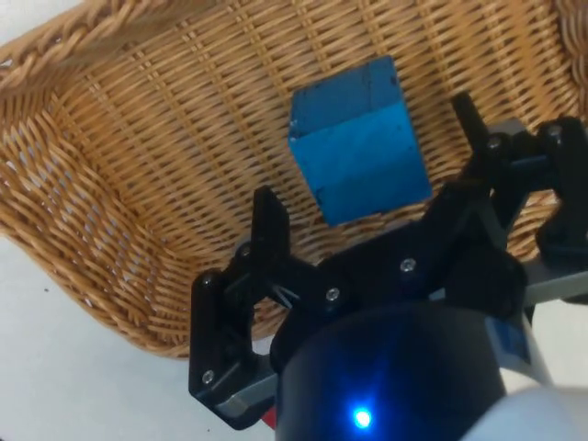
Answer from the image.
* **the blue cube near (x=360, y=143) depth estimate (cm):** 23.0
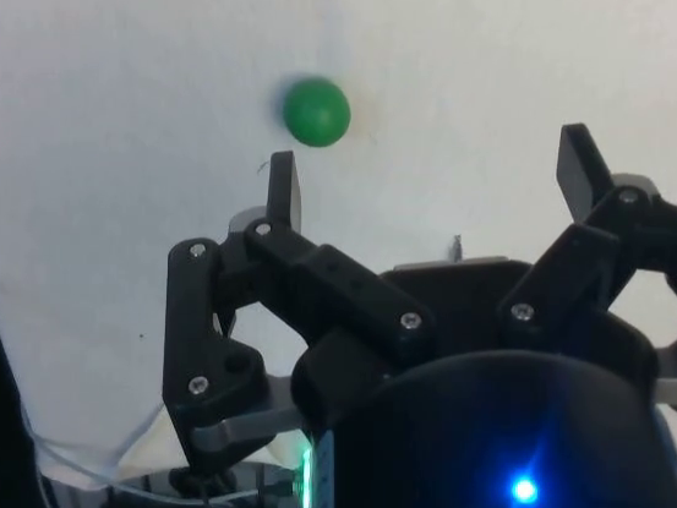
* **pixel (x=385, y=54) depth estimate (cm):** 47.7
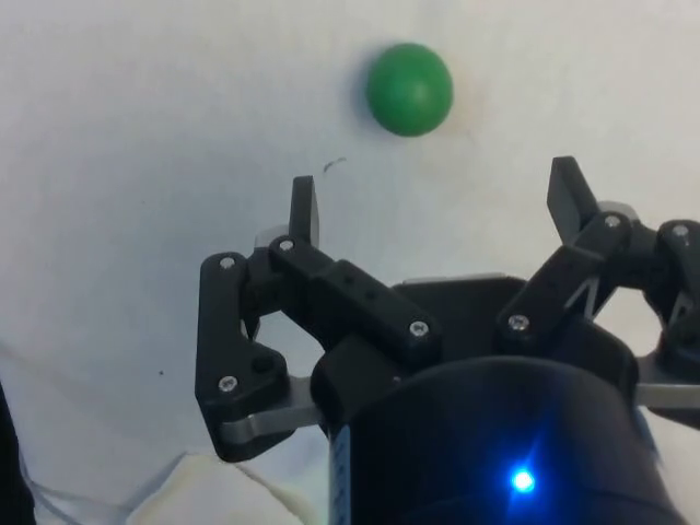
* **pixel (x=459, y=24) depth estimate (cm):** 33.5
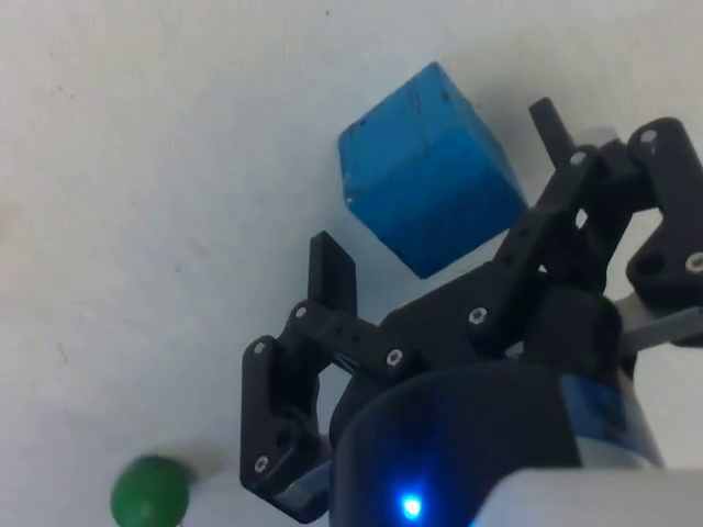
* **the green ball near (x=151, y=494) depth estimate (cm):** 37.7
